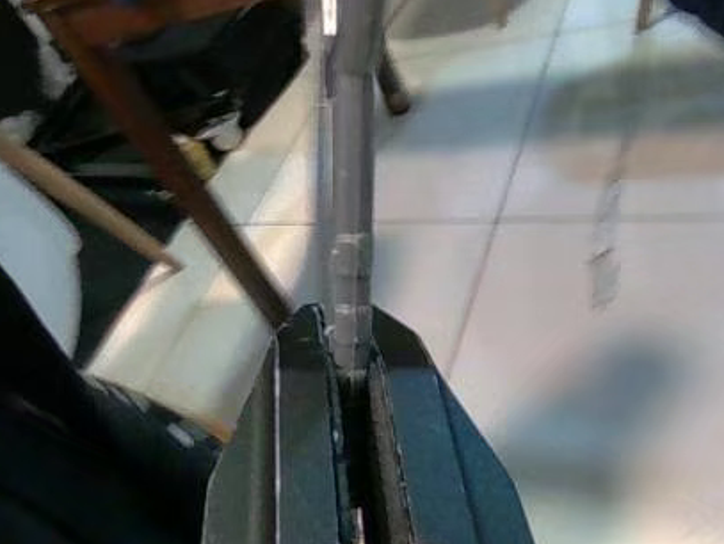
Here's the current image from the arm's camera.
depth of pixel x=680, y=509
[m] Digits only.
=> 0.830
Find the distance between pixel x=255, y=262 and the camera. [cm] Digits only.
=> 112.5
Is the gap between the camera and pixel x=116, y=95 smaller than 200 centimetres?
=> yes
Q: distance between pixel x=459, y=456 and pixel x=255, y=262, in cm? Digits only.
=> 106.3
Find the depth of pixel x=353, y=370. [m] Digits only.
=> 0.088
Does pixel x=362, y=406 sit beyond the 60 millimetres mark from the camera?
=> yes
